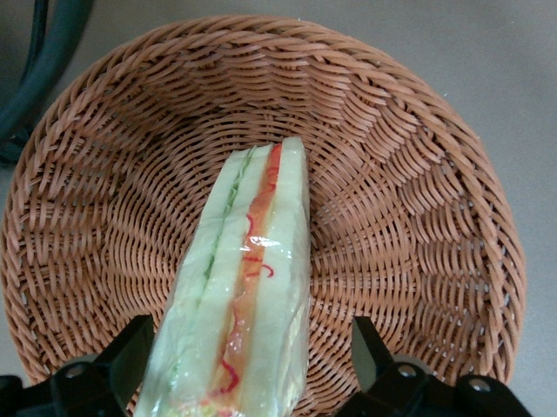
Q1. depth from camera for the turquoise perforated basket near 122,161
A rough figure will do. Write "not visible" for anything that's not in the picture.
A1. not visible

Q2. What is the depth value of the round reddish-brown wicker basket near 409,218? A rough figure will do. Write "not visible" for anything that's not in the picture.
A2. 0.21 m.

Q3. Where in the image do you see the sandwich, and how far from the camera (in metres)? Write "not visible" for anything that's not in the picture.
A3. 248,295, 0.13 m

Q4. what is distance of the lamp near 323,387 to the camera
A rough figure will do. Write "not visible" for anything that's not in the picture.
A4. not visible

